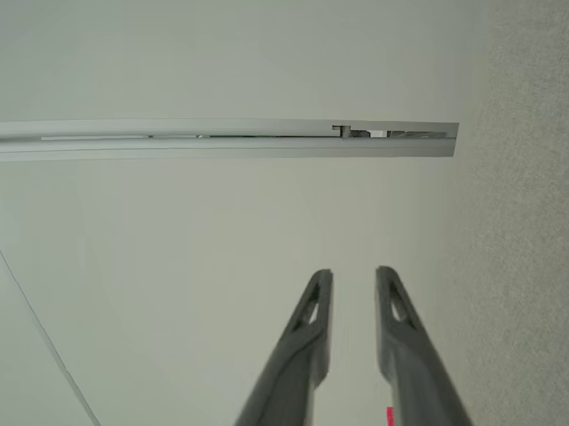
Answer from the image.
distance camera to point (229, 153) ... 60 cm.
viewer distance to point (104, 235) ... 69 cm.
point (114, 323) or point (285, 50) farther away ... Point (114, 323).
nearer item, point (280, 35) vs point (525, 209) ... Point (525, 209).
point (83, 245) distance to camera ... 70 cm.
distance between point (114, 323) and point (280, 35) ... 65 cm.
